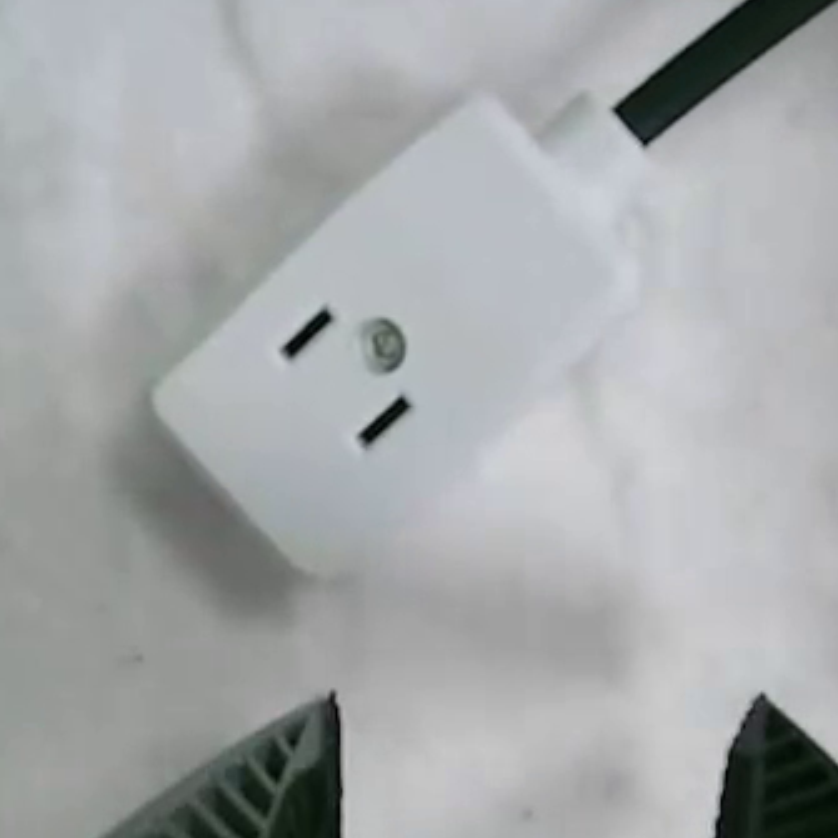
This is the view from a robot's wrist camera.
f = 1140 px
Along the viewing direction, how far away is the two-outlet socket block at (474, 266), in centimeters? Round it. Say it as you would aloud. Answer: ten centimetres
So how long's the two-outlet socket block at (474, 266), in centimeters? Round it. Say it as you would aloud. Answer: five centimetres
